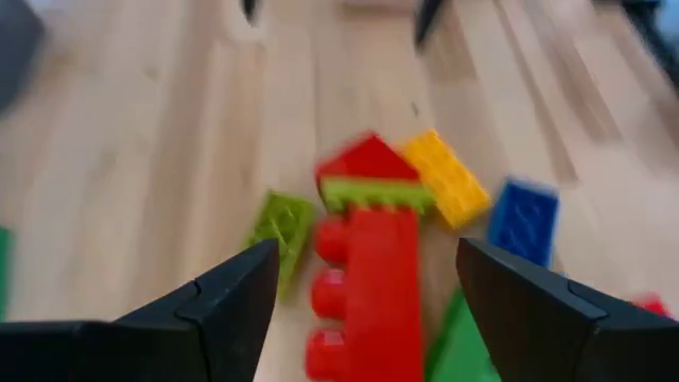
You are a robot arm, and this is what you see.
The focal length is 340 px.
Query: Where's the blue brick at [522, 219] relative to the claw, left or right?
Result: Right.
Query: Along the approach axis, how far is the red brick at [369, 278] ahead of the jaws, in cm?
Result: Around 5.9 cm.
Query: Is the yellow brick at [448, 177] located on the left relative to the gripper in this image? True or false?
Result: False.
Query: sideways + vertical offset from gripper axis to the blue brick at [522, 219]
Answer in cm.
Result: Right 9.6 cm / down 2.7 cm.
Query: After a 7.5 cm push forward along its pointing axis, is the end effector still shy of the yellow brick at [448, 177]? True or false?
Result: True.
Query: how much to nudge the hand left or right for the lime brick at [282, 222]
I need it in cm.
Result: Left 4.7 cm.
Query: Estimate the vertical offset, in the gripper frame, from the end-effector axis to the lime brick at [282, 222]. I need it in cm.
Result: Down 3.4 cm.
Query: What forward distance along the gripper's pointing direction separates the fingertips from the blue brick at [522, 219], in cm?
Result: Around 8.8 cm.
